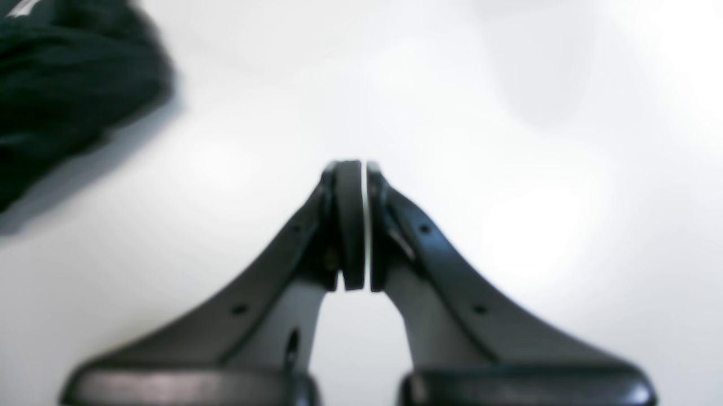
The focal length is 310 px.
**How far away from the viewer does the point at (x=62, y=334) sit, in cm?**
Estimated at 17.3 centimetres.

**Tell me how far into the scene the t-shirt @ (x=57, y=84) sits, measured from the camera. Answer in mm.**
Close to 228 millimetres.

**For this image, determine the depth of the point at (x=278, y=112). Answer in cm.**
The depth is 25.5 centimetres.

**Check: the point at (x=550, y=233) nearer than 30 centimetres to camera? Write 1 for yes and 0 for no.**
1

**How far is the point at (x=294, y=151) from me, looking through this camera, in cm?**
23.9 centimetres, roughly.

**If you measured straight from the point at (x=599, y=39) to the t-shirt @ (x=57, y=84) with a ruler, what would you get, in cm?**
Straight line: 51.9 centimetres.

